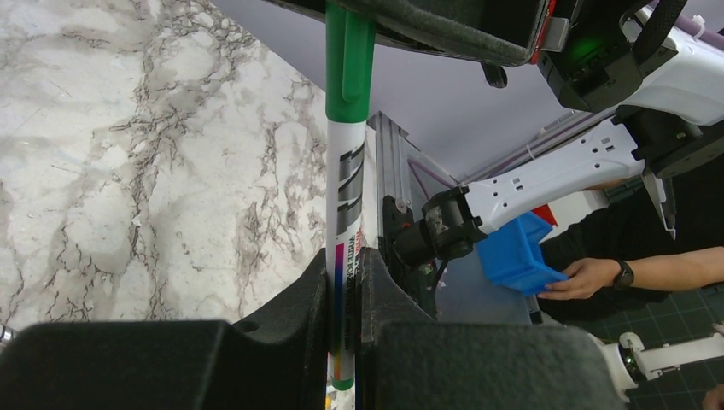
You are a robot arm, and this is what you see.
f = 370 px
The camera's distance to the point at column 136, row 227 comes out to 31.9 cm.
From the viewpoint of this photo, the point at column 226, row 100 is 46.9 cm away.
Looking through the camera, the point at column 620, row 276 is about 78.1 cm away.
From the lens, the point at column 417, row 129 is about 79.5 cm away.
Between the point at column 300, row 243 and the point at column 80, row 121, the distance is 24.5 cm.
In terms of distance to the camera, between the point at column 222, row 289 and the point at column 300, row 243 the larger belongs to the point at column 300, row 243.
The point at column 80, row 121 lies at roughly 32.5 cm from the camera.
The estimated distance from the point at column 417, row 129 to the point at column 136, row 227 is 59.9 cm.
